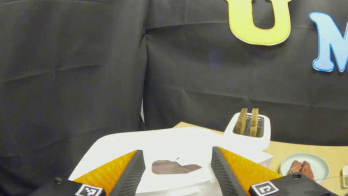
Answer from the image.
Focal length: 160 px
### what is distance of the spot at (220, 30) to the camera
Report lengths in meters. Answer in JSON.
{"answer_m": 0.652}

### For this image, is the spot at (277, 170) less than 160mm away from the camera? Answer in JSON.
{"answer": false}

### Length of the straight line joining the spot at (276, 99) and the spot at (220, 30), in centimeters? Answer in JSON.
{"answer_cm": 46.4}

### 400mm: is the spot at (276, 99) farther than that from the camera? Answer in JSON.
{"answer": true}

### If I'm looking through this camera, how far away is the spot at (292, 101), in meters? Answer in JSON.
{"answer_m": 0.536}

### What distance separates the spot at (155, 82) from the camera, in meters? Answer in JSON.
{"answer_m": 0.948}

